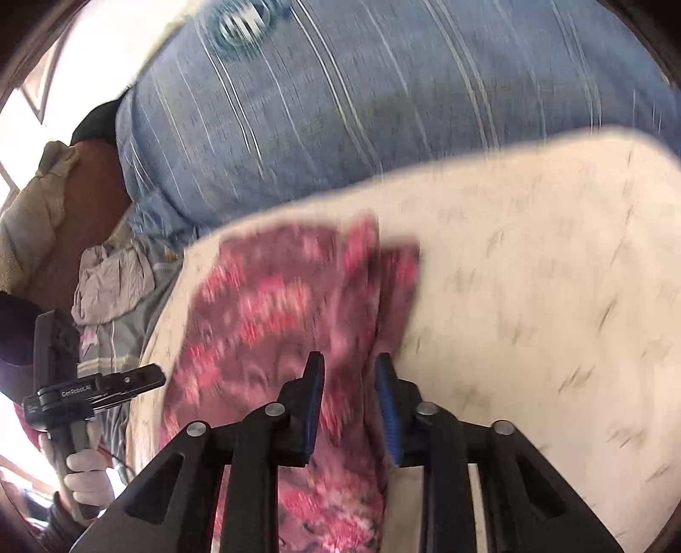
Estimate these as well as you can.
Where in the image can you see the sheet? (532, 298)
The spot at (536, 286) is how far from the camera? About 13.9 cm
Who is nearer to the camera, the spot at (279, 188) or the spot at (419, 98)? The spot at (419, 98)
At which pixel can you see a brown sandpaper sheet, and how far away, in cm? No brown sandpaper sheet in view
